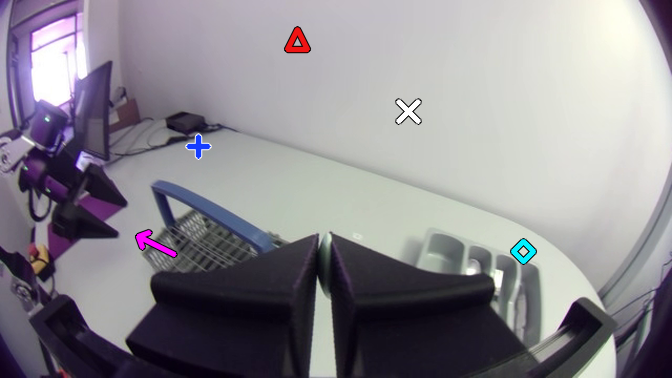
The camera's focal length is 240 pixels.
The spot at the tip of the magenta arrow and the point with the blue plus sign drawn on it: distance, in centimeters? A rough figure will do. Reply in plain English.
About 50 cm.
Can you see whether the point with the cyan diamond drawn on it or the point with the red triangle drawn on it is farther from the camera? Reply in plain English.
The point with the red triangle drawn on it is deeper.
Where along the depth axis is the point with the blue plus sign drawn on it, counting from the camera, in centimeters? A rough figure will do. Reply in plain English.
85 cm.
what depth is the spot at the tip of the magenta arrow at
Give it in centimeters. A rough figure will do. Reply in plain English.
Estimated at 43 cm.
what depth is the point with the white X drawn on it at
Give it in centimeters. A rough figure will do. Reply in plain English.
59 cm.
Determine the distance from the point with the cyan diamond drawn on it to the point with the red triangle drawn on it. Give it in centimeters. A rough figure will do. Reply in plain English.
87 cm
